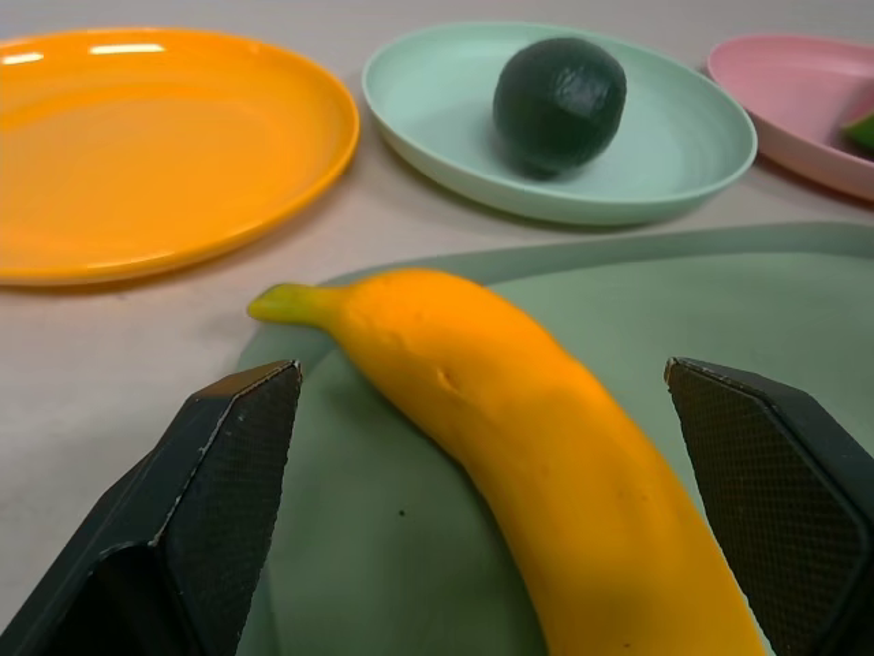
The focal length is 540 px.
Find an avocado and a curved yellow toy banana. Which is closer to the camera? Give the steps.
Avocado: pixel (560, 94), depth ≈ 22.2 cm
Curved yellow toy banana: pixel (626, 573), depth ≈ 10.3 cm
Depths: 10.3 < 22.2
Closer to the camera: curved yellow toy banana
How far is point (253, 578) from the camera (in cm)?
7.6
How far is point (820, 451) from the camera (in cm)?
6.4
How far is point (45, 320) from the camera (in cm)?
17.2
